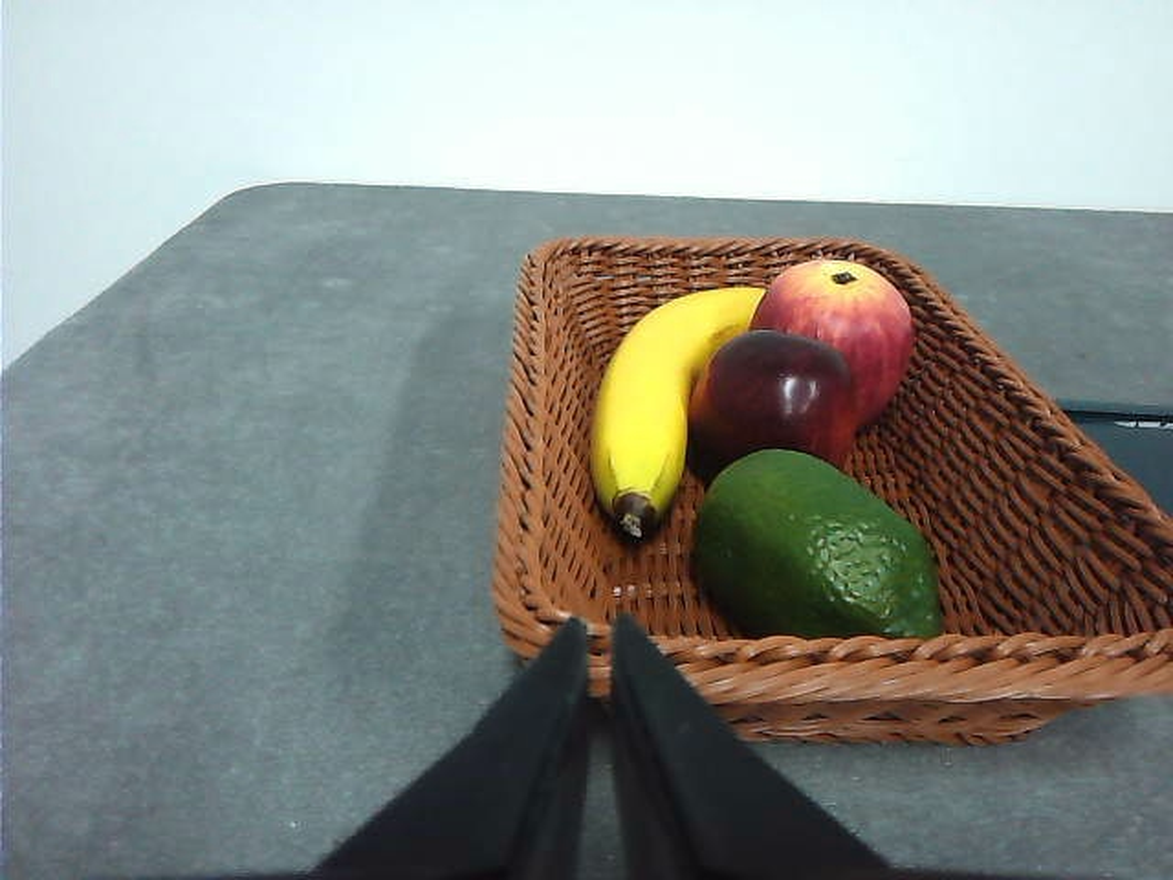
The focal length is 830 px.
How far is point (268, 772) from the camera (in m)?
0.23
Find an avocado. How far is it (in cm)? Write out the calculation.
Pixel: (816, 547)
Edge pixels: (695, 543), (928, 543)
Size in the image = 928 - 695 = 233 px
True size ~ 7.1 cm
Depth = focal length * true size / size in the image = 830 * 7.1 / 233 = 25.3 cm
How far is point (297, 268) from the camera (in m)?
0.54
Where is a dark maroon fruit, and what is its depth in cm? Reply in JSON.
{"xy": [774, 389], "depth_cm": 29.9}
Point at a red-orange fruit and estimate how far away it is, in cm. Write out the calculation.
Pixel: (842, 318)
Edge pixels: (787, 269), (897, 387)
Size in the image = sqrt((897 - 787)**2 + (387 - 269)**2) = 161 px
True size ~ 6.7 cm
Depth = focal length * true size / size in the image = 830 * 6.7 / 161 = 34.5 cm
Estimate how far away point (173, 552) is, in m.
0.30
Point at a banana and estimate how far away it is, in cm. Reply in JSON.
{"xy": [655, 393], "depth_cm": 31.8}
